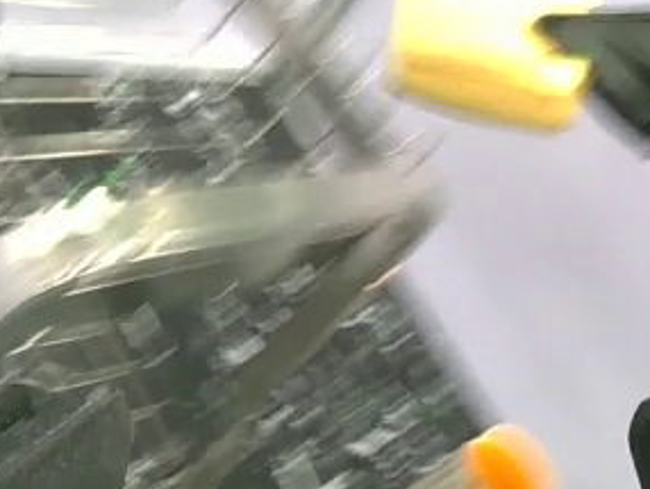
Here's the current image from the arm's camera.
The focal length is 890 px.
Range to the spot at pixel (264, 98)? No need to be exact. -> Around 43 inches.
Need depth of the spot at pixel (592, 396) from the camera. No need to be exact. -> Around 36 inches.
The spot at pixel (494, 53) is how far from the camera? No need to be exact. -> Around 18 inches.
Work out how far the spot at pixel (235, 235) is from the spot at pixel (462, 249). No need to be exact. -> Around 30 inches.
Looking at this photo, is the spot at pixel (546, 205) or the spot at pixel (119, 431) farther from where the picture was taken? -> The spot at pixel (546, 205).
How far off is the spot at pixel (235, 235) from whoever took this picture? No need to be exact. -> Around 10 inches.
